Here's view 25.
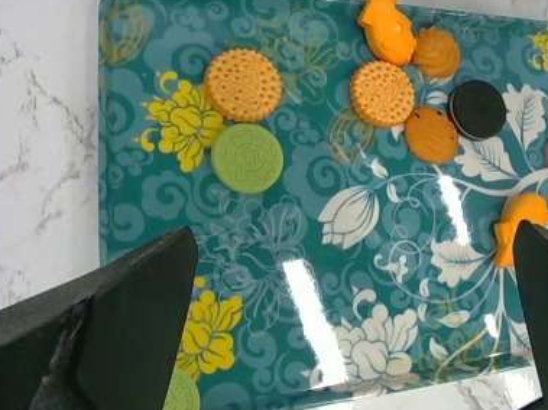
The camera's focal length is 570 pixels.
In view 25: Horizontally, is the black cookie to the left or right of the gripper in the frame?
right
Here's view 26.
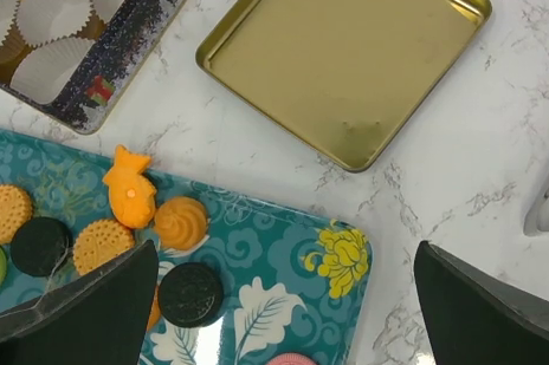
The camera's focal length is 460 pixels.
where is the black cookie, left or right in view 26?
left
